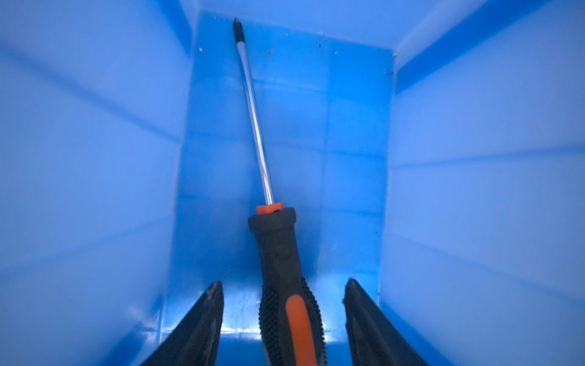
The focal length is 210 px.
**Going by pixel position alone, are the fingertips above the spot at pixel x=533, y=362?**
yes

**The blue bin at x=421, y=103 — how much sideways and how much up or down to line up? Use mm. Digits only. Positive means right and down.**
[72, -72]

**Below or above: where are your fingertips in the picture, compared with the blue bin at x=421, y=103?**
below

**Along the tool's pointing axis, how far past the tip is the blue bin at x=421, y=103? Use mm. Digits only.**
49

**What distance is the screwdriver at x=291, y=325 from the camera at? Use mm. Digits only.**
92

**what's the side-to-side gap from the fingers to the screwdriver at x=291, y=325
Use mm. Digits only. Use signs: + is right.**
3

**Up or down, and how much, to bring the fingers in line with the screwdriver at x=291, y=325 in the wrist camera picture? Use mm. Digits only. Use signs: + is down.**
9

